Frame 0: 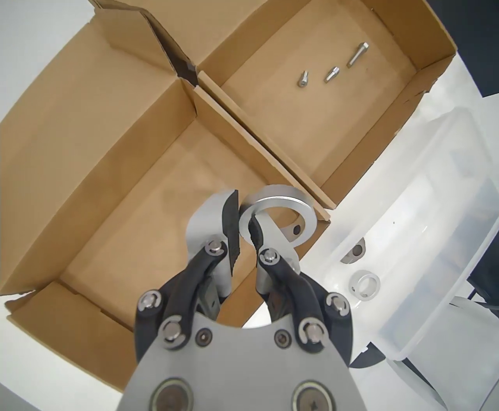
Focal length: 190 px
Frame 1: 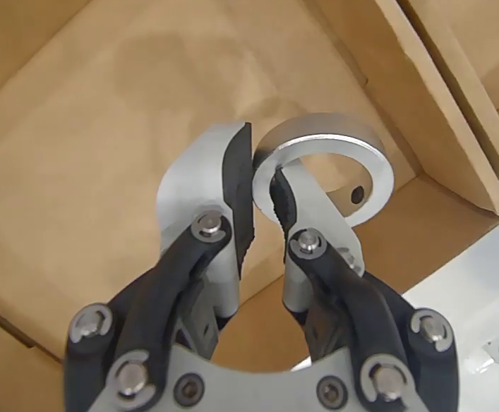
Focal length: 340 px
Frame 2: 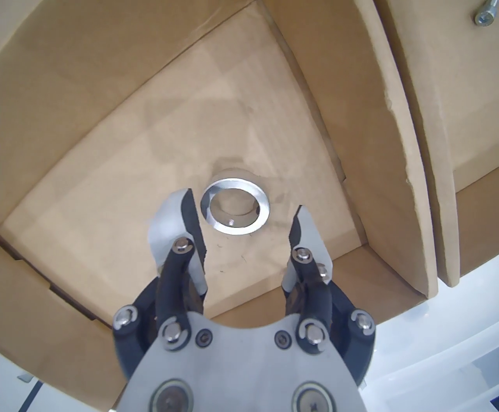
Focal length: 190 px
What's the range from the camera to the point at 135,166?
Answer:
About 0.137m.
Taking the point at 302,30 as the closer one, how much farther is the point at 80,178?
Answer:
About 0.052m.
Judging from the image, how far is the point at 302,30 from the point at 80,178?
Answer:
About 0.176m.
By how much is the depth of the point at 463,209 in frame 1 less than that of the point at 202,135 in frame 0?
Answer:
0.071m.
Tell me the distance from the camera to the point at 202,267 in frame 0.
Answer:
About 0.077m.
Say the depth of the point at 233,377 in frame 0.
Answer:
About 0.049m.
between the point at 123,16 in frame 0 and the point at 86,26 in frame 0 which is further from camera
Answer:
The point at 86,26 in frame 0.
